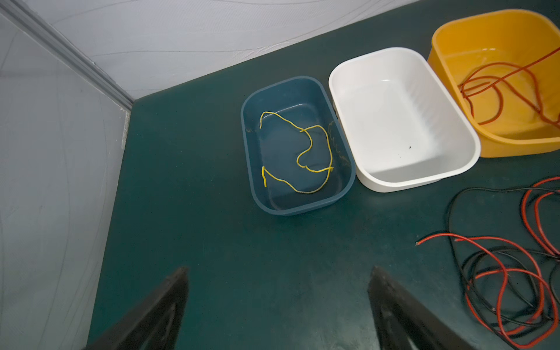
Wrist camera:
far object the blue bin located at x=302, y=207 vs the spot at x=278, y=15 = The spot at x=278, y=15.
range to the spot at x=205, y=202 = 402 mm.
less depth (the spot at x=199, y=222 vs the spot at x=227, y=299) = The spot at x=227, y=299.
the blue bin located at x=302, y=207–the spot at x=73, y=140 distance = 529 mm.
